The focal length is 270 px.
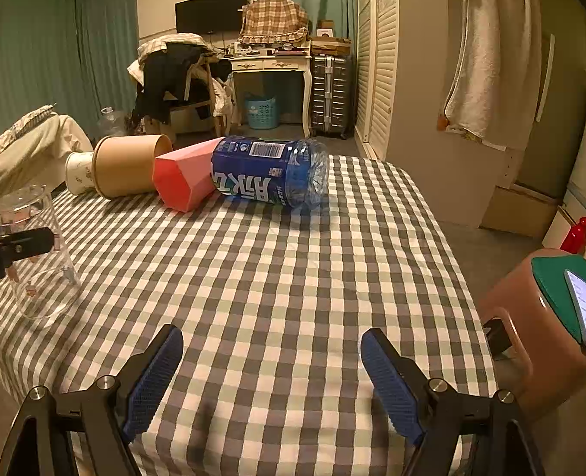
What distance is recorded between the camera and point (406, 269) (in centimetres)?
20.6

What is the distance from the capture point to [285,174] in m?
0.23

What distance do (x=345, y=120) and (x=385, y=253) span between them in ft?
6.92

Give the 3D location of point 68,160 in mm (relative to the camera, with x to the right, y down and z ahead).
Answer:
(-340, -130, 290)

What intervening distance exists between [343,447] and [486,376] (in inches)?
4.32

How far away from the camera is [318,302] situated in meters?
0.18

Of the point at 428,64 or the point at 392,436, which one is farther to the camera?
the point at 428,64

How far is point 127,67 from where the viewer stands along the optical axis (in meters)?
2.23

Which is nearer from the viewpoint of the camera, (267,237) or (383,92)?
(267,237)

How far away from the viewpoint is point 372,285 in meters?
0.19

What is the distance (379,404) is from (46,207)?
26.6 cm

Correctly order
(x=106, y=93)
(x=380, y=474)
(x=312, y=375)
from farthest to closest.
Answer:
(x=106, y=93), (x=312, y=375), (x=380, y=474)

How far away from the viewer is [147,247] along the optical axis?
226 millimetres

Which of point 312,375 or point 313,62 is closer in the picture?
point 312,375

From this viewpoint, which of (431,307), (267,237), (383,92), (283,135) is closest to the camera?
(431,307)

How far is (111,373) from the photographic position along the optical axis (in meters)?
0.12

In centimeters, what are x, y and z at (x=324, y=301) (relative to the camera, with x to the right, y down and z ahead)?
(2.3, 4.4, 18.2)

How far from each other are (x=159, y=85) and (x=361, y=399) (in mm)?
1692

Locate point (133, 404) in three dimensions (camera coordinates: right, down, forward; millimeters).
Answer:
(-46, 48, 57)

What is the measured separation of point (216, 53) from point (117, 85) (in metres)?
1.96

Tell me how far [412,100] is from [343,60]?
47.20 inches

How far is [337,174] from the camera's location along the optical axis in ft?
1.14

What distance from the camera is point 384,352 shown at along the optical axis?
0.301 ft
